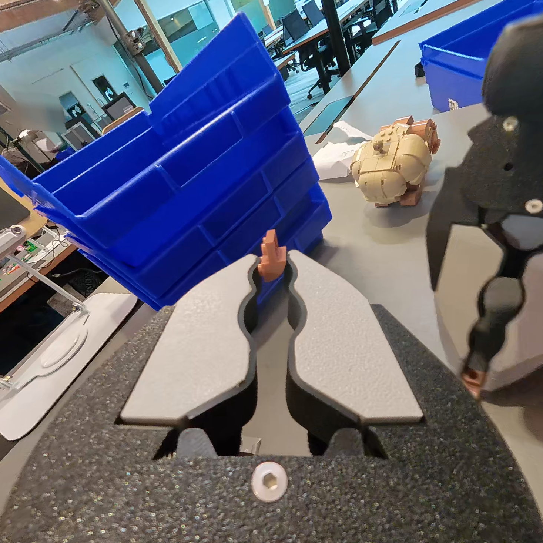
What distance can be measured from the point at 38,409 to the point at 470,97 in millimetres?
775

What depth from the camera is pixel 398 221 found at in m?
0.33

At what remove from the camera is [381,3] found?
11.340ft

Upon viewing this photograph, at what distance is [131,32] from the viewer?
627mm

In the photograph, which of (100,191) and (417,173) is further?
(100,191)

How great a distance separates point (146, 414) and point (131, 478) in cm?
1.5

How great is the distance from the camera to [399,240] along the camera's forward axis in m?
0.31

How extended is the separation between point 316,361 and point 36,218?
0.54m

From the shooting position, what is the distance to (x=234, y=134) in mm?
241

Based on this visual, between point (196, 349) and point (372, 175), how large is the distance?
28.8 centimetres

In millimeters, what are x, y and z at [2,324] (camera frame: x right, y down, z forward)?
(-1291, 253, 1434)

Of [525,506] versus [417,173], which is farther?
[417,173]

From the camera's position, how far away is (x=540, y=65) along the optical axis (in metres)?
0.08

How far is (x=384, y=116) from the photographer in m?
0.76

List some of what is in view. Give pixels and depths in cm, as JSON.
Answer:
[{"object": "tan model", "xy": [392, 161], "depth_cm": 29.8}]

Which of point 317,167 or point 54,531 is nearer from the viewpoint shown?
point 54,531

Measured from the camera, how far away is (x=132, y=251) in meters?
0.21

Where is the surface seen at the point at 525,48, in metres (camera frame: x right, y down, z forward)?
(0.067, -0.059, 0.080)
